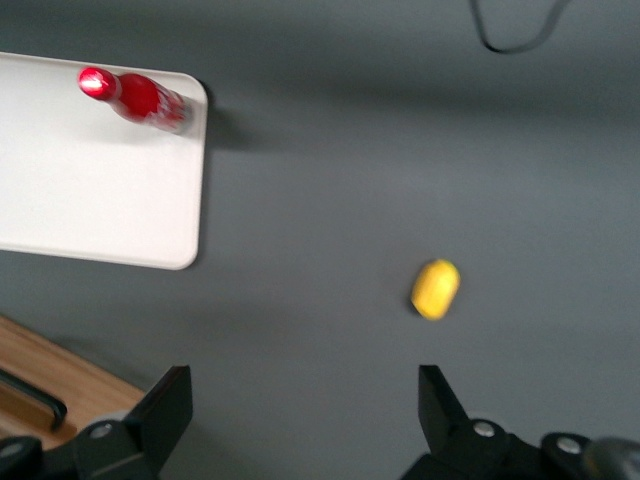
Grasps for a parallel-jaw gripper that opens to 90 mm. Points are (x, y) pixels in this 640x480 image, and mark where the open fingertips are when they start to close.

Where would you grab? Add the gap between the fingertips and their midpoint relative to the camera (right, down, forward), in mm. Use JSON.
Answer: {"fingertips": [[112, 117], [128, 68]], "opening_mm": 50, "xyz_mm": [-201, -145, 376]}

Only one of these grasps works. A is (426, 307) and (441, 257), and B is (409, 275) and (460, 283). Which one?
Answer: B

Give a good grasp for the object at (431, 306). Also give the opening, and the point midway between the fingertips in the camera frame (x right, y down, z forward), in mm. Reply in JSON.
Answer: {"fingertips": [[405, 302], [460, 270]], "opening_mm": 90, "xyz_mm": [153, 65, 547]}

